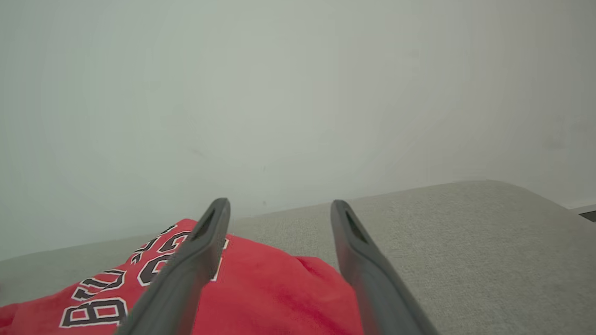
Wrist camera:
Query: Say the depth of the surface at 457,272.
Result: It's 9.3 in away.
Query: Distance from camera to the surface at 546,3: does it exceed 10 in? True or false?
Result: True
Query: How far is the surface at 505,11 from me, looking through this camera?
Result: The surface at 505,11 sits about 18.6 in away.
